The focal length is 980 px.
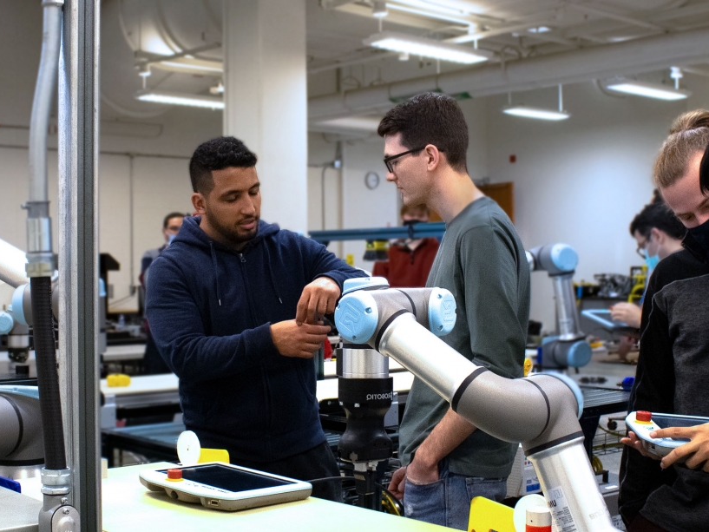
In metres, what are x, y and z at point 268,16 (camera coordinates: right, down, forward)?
(-0.52, -1.50, 5.88)

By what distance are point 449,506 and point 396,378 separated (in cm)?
77

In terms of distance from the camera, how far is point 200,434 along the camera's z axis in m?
1.99

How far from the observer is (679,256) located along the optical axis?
1616mm

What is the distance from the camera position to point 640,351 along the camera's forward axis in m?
1.61

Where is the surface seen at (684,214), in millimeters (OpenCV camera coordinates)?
(543, -84, 1657)

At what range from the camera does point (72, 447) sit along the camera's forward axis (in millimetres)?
930

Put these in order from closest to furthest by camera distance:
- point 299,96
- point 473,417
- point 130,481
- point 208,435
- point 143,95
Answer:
1. point 473,417
2. point 130,481
3. point 208,435
4. point 299,96
5. point 143,95

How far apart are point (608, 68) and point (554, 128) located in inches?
151

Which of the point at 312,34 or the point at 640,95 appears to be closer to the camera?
the point at 312,34

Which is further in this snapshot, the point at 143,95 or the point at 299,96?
the point at 143,95

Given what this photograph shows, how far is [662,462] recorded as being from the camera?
1.29 meters

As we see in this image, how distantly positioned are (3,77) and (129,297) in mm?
2213

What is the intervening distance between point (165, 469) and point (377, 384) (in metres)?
0.48

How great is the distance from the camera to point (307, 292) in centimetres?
153

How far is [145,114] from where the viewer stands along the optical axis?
8.26 m

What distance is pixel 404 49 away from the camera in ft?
21.2

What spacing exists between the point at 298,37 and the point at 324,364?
170 inches

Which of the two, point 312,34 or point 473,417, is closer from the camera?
point 473,417

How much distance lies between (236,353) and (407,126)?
21.0 inches

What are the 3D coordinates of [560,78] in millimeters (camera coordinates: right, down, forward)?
(1575, -1440, 7661)

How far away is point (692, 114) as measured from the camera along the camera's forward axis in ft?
5.91

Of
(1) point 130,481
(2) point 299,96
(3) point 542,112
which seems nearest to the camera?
(1) point 130,481
